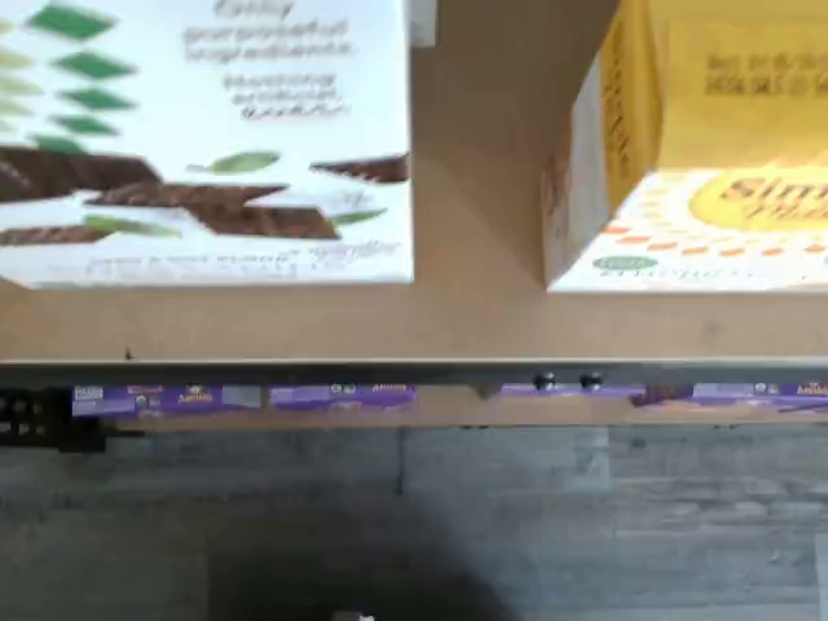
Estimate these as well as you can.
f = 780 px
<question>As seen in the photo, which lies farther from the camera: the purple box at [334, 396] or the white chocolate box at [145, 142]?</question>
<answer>purple box</answer>
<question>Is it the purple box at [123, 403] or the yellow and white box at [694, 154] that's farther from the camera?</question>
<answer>purple box</answer>
